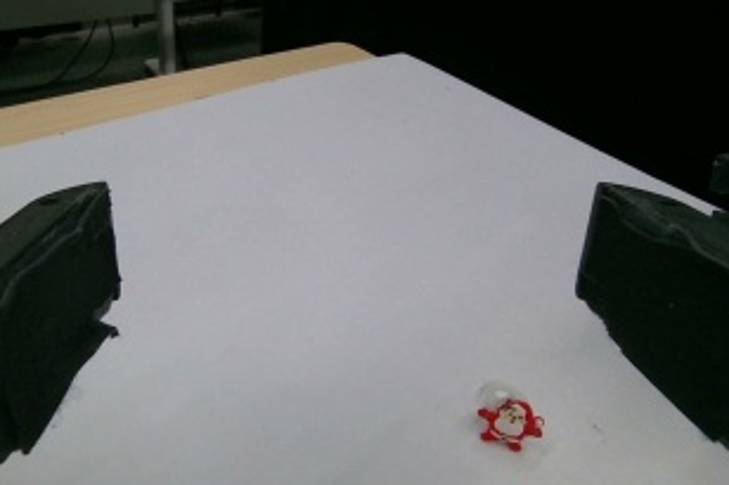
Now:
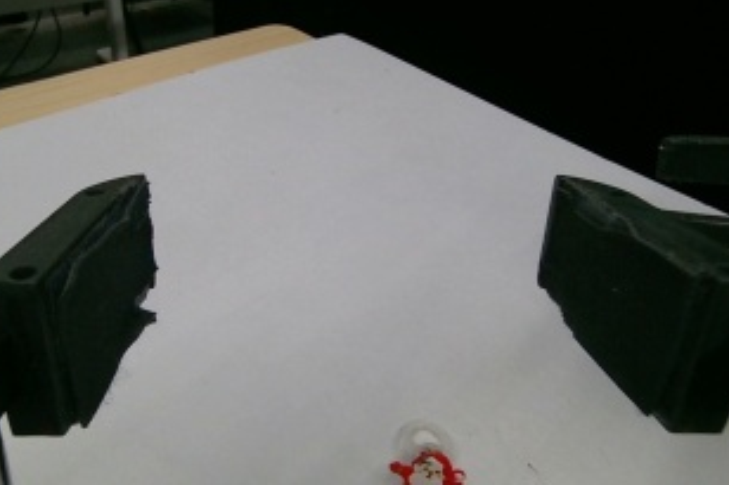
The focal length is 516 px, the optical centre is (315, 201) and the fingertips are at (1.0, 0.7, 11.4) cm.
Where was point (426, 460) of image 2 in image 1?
[511, 406]
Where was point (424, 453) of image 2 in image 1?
[510, 400]
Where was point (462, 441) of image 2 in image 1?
[534, 401]
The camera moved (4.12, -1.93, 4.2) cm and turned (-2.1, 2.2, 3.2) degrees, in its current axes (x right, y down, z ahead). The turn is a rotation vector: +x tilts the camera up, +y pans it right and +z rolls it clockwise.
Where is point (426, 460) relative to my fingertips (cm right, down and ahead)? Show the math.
Same point in image 1: (511, 406)
Lens distortion: small
With the camera's turn undone = (511, 406) rotated by (2.1, -2.2, -3.2) degrees = (496, 371)
Shift in y = 371 - 460 = -89 px
Pixels from centre = 371 - 201 = 170 px
Depth = (focal length * move down - pixels from centre * move ahead) / shift = (516 * (-1.93) - 170 * 4.2) / (-89) = (-995.88 - 714) / (-89) = -1709.88 / (-89) = 19.2 cm
Right of the camera = (x - centre x) * depth / focal length = (426 - 315) * 19.2 / 516 = 4.1 cm
Down from the camera = (y - centre y) * depth / focal length = (460 - 201) * 19.2 / 516 = 9.6 cm
From the fingertips = (right, down, depth) - fingertips = (4.1, 9.6, 19.2) - (1.0, 0.7, 11.4) = (3.1, 8.9, 7.8) cm
Between the fingers? no
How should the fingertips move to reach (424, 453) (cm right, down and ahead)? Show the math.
Same point in image 1: (510, 400)
Lens distortion: small
With the camera's turn undone = (510, 400) rotated by (2.1, -2.2, -3.2) degrees = (495, 366)
Shift in y = 366 - 453 = -87 px
Pixels from centre = 366 - 201 = 165 px
Depth = (focal length * move down - pixels from centre * move ahead) / shift = (516 * (-1.93) - 165 * 4.2) / (-87) = (-995.88 - 693) / (-87) = -1688.88 / (-87) = 19.4 cm
Right of the camera = (x - centre x) * depth / focal length = (424 - 315) * 19.4 / 516 = 4.1 cm
Down from the camera = (y - centre y) * depth / focal length = (453 - 201) * 19.4 / 516 = 9.5 cm
From the fingertips = (right, down, depth) - fingertips = (4.1, 9.5, 19.4) - (1.0, 0.7, 11.4) = (3.1, 8.8, 8.0) cm
Between the fingers? no
